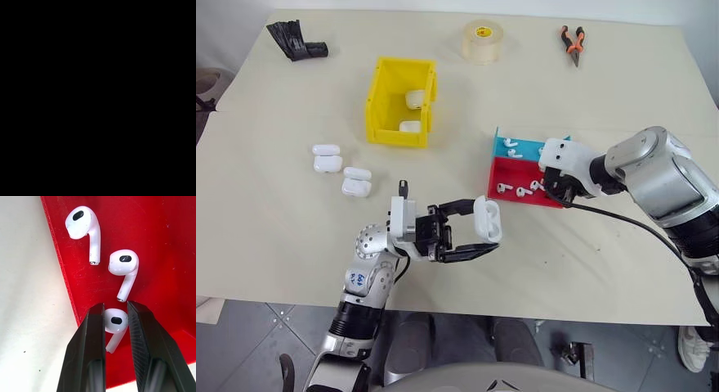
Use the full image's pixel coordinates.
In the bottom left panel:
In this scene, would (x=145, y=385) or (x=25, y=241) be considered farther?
(x=25, y=241)

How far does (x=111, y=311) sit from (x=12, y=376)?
0.088 m

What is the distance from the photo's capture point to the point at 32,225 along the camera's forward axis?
0.102 meters

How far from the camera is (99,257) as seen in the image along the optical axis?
10.0 centimetres

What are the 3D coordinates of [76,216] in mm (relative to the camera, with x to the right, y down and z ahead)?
(-12, -43, 89)

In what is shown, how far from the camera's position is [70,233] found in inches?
3.59

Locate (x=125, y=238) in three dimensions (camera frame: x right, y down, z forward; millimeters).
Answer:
(18, -37, 104)

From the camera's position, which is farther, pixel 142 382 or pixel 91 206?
pixel 91 206

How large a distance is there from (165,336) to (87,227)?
0.227 ft

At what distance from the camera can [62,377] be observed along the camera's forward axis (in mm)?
57

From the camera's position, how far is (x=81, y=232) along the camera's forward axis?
91 mm

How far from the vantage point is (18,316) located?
0.112 metres

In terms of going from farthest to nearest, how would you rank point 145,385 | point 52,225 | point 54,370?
point 54,370
point 52,225
point 145,385

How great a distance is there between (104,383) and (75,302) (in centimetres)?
6.1

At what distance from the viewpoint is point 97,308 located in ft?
0.302

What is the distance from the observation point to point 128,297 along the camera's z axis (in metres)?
0.109
